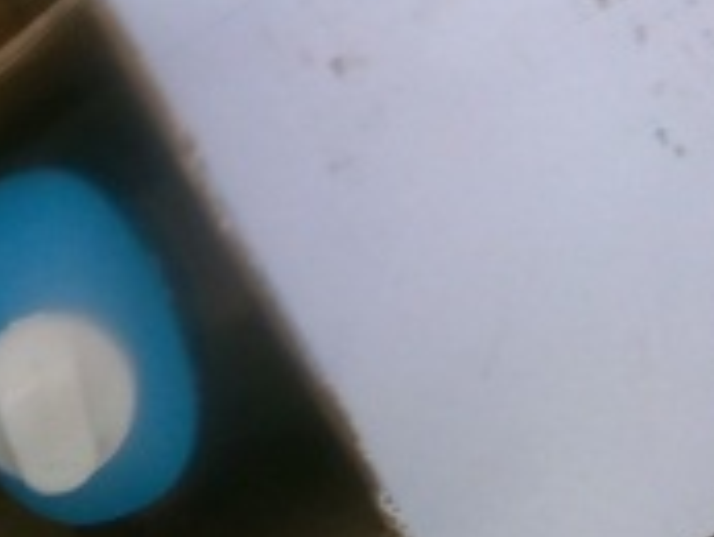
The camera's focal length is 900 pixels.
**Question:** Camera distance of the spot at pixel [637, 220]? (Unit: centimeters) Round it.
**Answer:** 39 centimeters

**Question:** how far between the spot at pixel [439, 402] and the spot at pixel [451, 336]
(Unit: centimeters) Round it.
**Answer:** 3 centimeters

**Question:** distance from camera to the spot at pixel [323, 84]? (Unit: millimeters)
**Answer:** 366 millimeters

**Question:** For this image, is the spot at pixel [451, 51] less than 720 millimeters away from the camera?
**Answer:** Yes

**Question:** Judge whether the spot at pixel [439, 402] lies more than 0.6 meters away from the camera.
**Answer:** No

